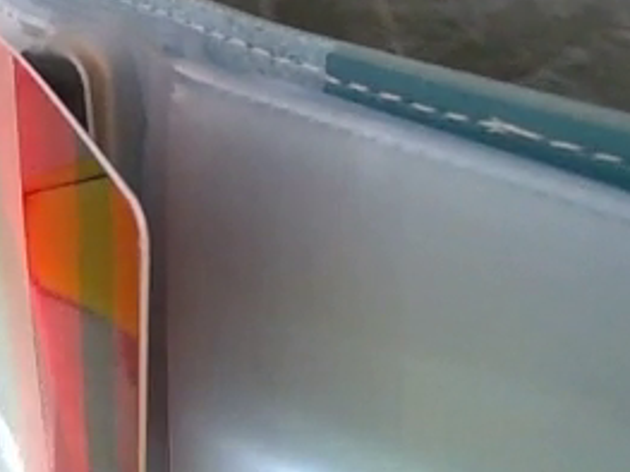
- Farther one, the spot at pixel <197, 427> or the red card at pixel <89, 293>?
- It would be the spot at pixel <197, 427>.
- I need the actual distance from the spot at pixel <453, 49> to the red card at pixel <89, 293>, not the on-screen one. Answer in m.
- About 0.048 m, straight-line.
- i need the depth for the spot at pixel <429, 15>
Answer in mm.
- Approximately 100 mm.
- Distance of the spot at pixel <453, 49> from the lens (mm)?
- The spot at pixel <453, 49> sits about 100 mm away.
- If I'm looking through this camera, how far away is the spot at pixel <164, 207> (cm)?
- Around 11.9 cm.
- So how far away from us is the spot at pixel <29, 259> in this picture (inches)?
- It's roughly 4.5 in from the lens.
